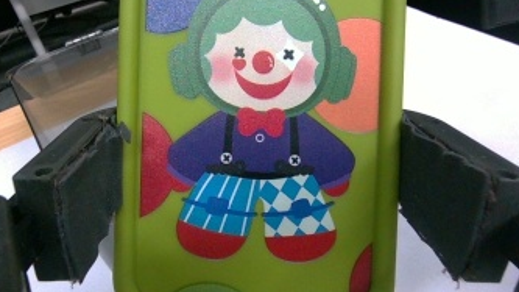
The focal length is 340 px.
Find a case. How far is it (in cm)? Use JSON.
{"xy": [262, 11], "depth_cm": 8.2}
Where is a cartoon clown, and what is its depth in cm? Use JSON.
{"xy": [262, 60], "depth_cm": 8.2}
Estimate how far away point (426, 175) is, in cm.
7.5
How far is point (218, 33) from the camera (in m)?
0.082
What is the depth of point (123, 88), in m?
0.083
